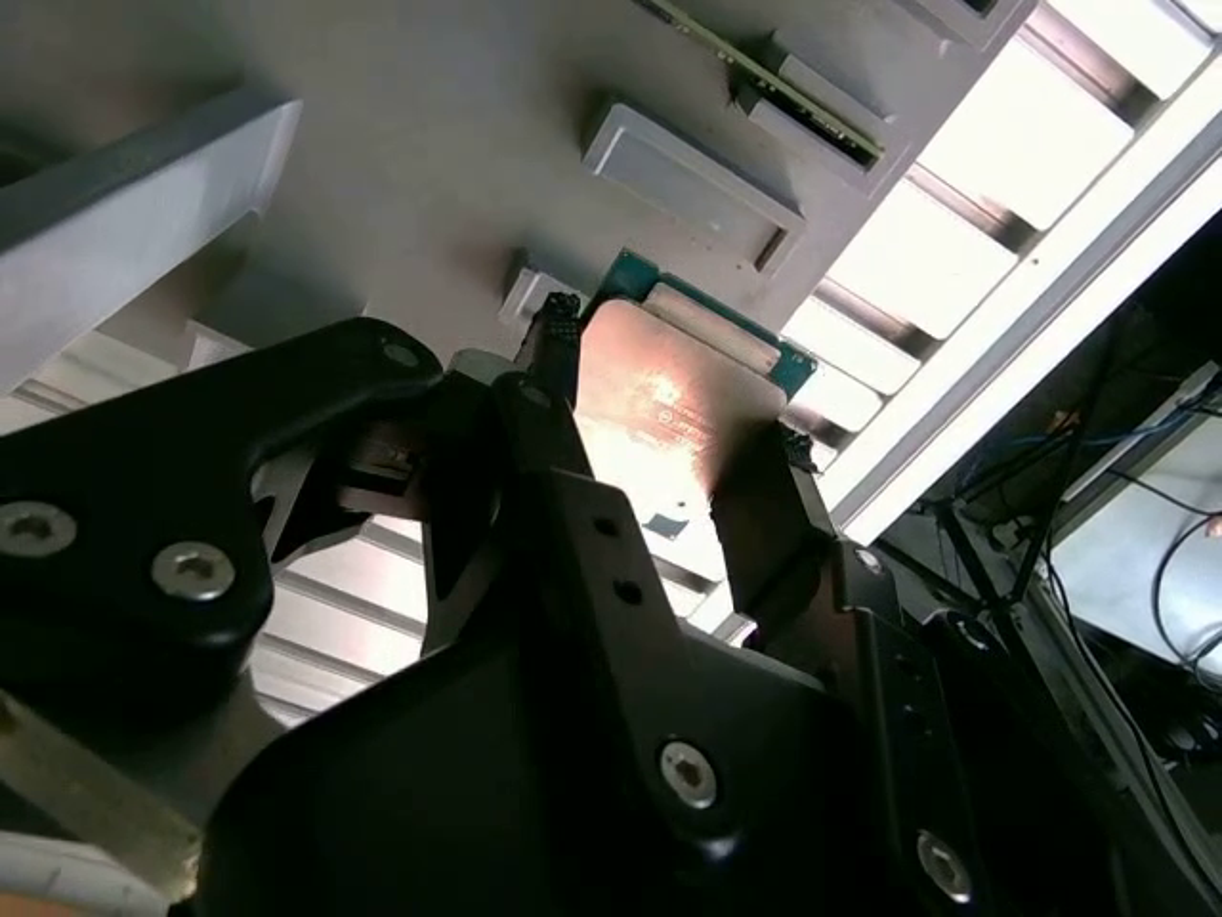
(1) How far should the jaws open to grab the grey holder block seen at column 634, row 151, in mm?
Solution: 16 millimetres
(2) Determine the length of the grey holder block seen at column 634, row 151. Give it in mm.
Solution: 57 millimetres
